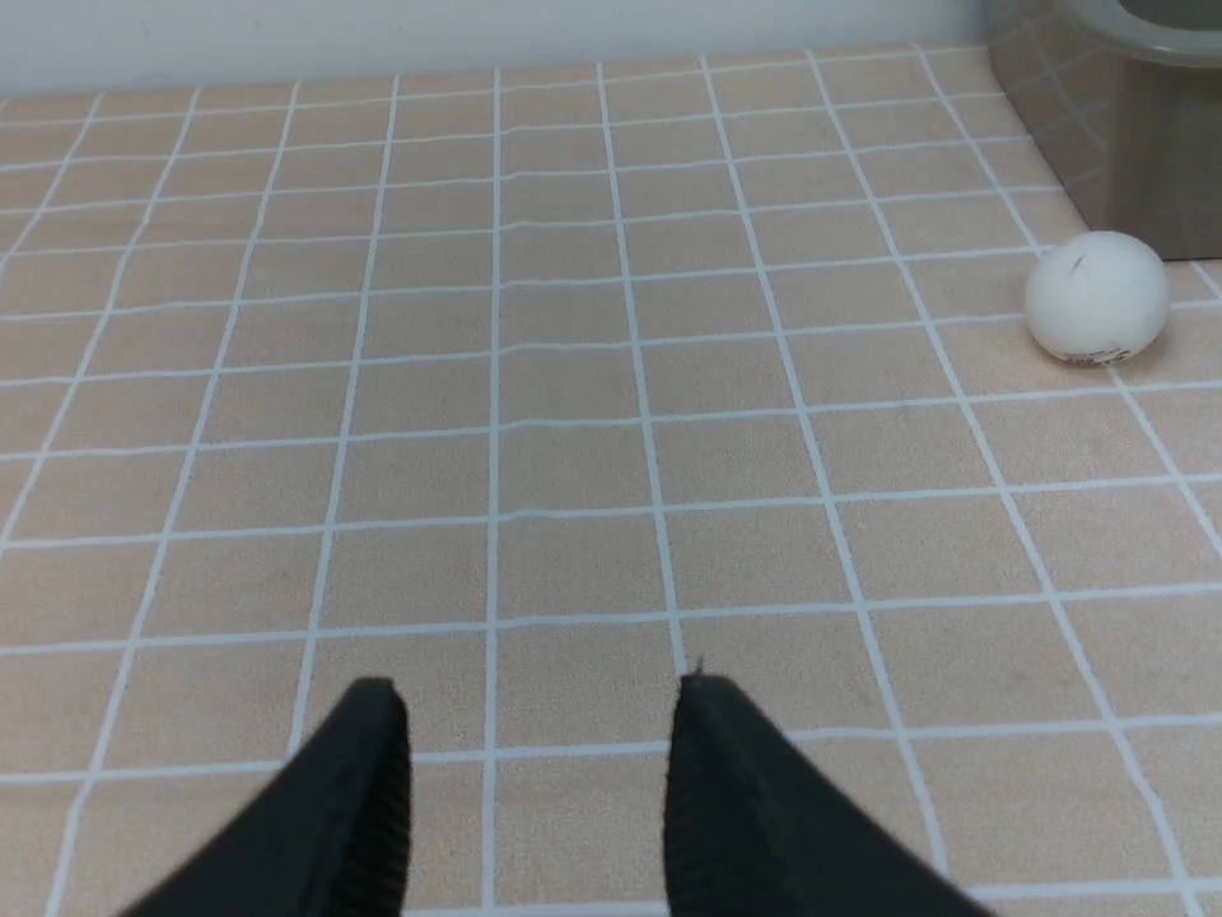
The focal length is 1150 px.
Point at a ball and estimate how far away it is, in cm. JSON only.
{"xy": [1100, 284], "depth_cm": 34.0}
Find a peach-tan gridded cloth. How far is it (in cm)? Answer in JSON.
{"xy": [500, 386], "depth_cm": 37.0}
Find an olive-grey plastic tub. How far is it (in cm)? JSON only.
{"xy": [1162, 87], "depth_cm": 33.5}
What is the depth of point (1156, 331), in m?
0.345
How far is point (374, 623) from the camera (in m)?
0.303
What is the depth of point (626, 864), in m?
0.250
